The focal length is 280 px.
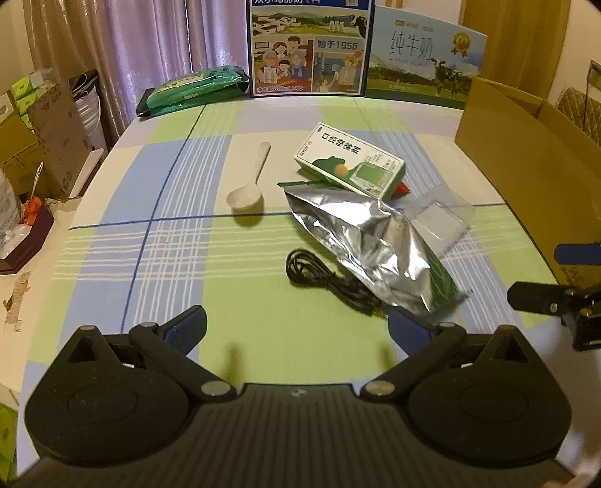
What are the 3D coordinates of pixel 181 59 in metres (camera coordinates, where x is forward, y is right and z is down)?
(1.097, -0.585, -0.900)

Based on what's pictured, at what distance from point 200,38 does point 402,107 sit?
3.677 feet

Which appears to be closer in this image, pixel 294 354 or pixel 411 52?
pixel 294 354

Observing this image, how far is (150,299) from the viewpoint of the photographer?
0.218 m

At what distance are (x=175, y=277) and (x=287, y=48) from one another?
16.89 inches

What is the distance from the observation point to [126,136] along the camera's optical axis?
1.314 ft

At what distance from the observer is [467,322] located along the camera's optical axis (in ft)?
0.681

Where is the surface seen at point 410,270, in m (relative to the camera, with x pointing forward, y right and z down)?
(0.199, 0.084, 0.022)

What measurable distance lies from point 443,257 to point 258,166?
0.240 m

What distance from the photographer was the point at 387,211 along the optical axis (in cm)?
23.0

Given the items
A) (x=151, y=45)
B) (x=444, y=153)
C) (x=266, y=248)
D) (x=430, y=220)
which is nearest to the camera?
(x=266, y=248)

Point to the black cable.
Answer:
(323, 278)

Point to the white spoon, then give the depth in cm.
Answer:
(250, 182), 31.5 cm

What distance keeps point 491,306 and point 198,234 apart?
0.297 meters

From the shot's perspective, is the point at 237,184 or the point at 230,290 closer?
the point at 230,290

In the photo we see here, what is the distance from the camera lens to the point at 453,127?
457 millimetres

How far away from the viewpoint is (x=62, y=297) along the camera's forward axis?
0.208 metres

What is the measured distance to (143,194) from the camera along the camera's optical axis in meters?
0.306

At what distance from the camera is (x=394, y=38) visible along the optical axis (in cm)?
40.7
